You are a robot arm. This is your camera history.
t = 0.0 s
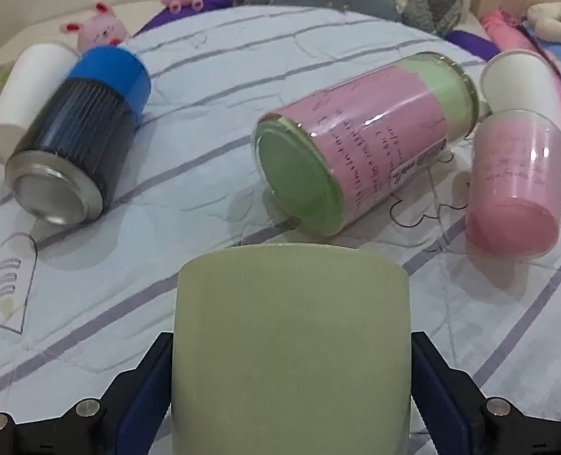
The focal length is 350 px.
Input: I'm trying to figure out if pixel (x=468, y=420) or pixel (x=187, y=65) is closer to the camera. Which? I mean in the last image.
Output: pixel (x=468, y=420)
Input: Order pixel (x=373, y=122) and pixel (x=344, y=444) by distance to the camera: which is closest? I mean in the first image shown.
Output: pixel (x=344, y=444)
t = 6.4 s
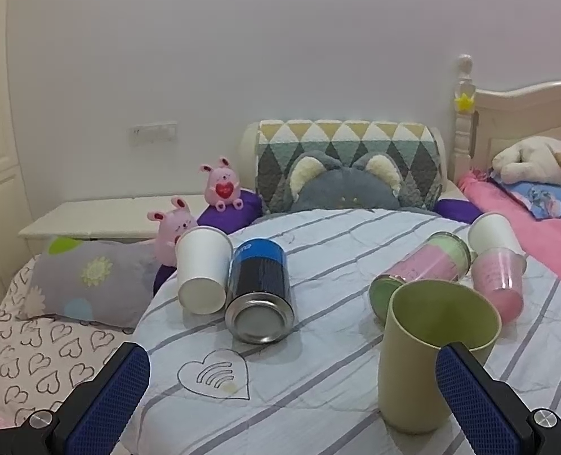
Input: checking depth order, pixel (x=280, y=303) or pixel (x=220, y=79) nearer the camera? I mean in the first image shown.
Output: pixel (x=280, y=303)
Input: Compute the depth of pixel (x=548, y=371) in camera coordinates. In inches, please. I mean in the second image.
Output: 9 inches
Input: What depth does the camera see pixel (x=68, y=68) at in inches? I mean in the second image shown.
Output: 51 inches
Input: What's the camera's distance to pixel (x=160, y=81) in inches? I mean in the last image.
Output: 51 inches
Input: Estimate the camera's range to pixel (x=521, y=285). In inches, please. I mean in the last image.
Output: 12 inches
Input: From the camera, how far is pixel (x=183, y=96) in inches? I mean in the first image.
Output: 10 inches
